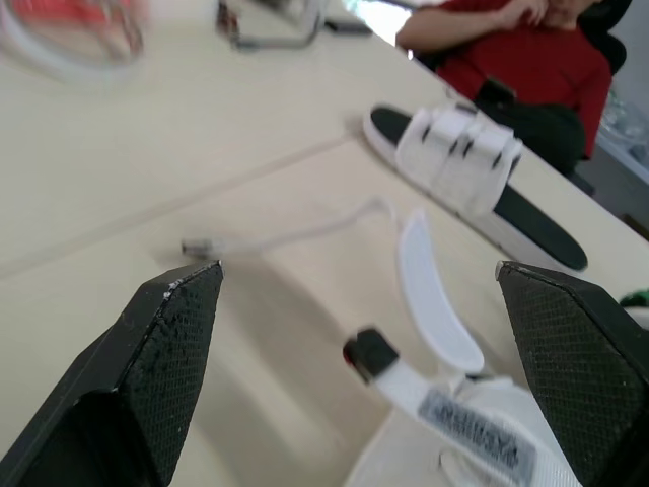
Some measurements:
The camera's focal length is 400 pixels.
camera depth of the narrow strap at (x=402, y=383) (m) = 0.144
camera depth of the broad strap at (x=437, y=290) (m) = 0.190
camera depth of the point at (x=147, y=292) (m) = 0.073
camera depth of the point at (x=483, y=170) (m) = 0.361
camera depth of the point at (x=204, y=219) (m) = 0.235
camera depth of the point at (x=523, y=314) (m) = 0.090
